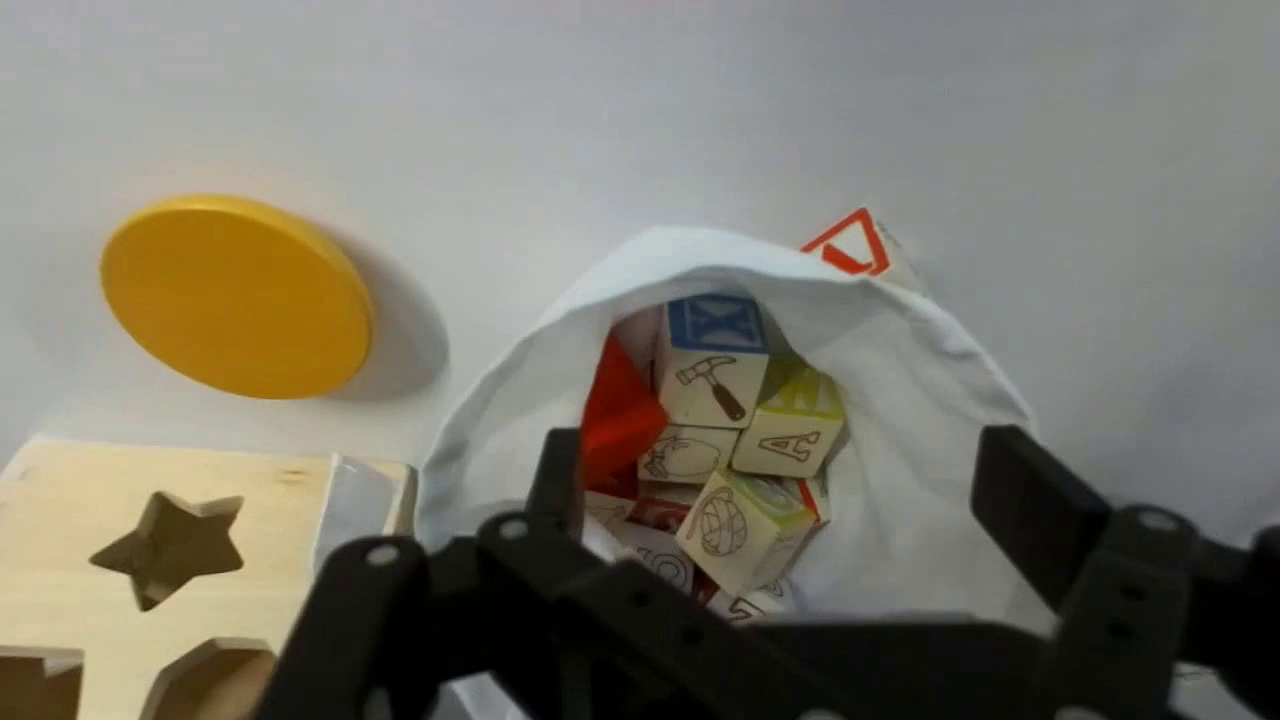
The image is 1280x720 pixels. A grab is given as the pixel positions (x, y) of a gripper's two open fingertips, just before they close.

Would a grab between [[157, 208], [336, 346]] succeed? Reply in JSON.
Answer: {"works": false, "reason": "too_narrow"}

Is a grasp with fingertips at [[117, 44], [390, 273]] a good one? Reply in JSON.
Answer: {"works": false, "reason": "finger_hits_object"}

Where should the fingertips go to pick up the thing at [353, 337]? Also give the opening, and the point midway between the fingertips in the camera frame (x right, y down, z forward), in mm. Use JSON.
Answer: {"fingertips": [[96, 197], [398, 347]], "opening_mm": 90, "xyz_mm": [-116, -26, 222]}

